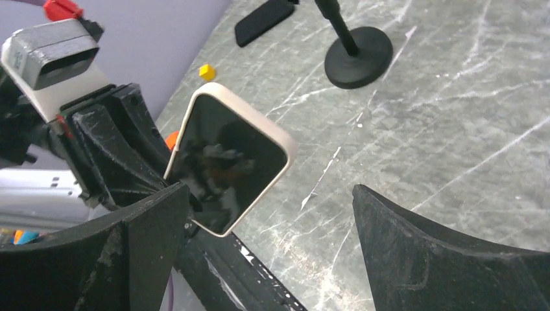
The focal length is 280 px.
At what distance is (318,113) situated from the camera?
0.466 metres

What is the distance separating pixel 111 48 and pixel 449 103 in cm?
69.0

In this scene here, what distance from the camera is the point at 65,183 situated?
0.440 m

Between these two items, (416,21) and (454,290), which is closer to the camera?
(454,290)

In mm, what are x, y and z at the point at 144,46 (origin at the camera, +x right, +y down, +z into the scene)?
(-332, -264, 683)

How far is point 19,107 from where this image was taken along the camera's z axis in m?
0.235

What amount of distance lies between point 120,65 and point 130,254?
2.320ft

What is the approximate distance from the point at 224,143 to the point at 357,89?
31.5 cm

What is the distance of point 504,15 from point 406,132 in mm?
194

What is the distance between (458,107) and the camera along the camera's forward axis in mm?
354

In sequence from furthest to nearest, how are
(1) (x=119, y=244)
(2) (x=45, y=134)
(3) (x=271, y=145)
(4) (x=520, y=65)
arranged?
(4) (x=520, y=65)
(2) (x=45, y=134)
(3) (x=271, y=145)
(1) (x=119, y=244)

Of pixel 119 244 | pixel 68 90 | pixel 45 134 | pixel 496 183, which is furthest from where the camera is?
pixel 496 183

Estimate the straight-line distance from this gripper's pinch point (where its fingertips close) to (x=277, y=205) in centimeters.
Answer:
30.6

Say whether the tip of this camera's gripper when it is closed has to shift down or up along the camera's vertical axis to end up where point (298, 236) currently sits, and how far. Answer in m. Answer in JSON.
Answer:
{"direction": "down", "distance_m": 0.101}

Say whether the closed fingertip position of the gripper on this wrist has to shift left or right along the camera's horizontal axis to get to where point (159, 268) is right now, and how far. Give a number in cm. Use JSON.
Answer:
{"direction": "left", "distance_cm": 4.4}

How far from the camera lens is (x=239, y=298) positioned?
425 millimetres

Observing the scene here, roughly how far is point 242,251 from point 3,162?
31.4 centimetres

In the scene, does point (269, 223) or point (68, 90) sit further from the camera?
point (269, 223)

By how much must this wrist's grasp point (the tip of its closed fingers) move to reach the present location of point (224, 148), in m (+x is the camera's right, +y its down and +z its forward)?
(-0.032, -0.022, 0.040)

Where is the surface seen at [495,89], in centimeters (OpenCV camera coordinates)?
(26.1, -7.9, 33.8)

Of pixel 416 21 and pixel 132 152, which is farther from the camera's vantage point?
pixel 416 21

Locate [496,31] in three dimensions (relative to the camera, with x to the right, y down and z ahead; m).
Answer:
(0.280, -0.159, 0.360)

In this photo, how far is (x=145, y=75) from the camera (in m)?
0.713

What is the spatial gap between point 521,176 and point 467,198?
0.056m

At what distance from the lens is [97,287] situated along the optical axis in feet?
0.252

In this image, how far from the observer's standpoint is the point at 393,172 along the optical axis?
1.213 ft

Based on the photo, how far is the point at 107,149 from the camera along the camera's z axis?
218 mm
